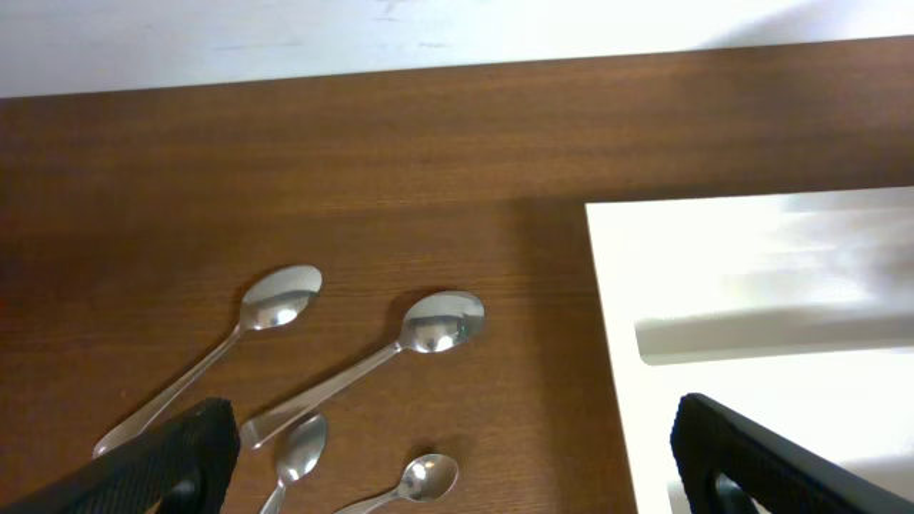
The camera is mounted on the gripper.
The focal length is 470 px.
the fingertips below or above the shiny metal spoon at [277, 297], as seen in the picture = below
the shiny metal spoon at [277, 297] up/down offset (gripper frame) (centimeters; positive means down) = 10
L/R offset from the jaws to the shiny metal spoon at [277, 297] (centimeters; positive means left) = 13
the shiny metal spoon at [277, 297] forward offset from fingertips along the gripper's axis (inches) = 9
